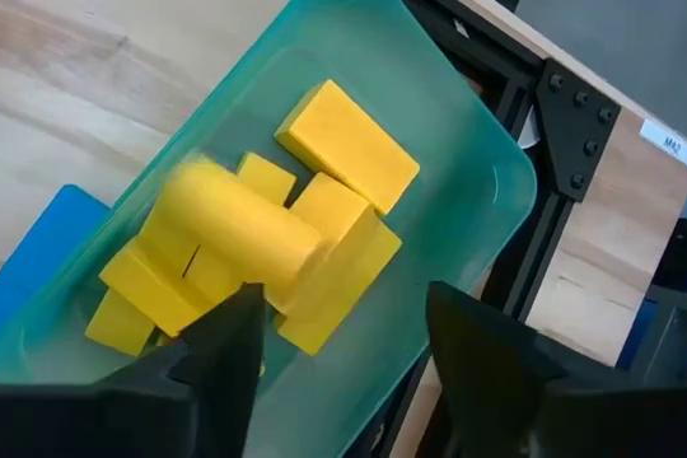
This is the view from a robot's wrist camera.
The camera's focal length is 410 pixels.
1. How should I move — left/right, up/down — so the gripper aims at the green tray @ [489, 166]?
75 millimeters right, 17 millimeters up
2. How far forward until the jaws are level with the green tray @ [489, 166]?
91 millimeters
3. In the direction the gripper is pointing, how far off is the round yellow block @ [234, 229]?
58 millimeters
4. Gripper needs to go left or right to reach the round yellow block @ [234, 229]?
left
